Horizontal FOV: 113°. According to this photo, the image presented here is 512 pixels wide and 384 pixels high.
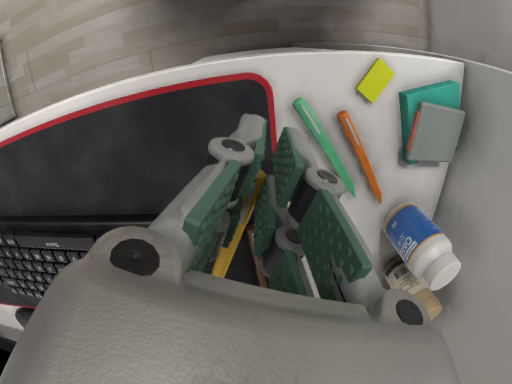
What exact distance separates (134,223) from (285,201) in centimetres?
17.7

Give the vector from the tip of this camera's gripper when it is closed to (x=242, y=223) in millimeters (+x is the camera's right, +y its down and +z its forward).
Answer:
(-10, 26, 27)

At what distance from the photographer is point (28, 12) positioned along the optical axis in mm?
573

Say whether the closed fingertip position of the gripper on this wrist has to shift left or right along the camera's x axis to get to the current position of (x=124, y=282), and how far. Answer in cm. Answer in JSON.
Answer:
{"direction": "left", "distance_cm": 2.0}

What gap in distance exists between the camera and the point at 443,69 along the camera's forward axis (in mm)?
194

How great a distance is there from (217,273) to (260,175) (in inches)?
3.39

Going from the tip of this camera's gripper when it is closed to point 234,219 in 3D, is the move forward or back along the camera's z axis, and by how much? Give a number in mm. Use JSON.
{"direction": "back", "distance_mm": 22}

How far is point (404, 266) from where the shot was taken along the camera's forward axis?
0.307 meters

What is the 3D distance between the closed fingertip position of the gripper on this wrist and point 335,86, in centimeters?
12.5

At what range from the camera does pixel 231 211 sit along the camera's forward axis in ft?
0.372

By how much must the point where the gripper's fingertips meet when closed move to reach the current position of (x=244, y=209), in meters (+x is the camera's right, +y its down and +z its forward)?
(-0.008, 0.017, 0.018)

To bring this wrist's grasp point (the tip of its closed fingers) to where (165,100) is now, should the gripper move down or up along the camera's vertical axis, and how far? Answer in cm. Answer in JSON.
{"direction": "up", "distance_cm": 6.4}

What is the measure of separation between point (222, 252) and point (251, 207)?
43 millimetres

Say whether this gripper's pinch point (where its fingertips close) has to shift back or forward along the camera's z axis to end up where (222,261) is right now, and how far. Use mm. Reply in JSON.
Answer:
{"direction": "forward", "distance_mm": 45}

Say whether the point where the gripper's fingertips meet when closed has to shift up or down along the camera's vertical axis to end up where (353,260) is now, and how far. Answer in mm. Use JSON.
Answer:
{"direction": "down", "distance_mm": 24}

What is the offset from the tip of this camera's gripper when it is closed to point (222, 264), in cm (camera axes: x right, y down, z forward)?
(-2.5, 5.8, 4.7)

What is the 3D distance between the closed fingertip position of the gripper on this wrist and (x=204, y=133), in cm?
9.6

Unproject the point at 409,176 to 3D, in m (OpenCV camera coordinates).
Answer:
(0.174, -0.018, 0.258)

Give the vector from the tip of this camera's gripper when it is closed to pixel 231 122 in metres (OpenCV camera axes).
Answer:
(-0.021, -0.049, 0.073)

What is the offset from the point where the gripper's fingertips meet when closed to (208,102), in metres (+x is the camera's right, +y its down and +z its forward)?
(-0.039, -0.063, 0.062)
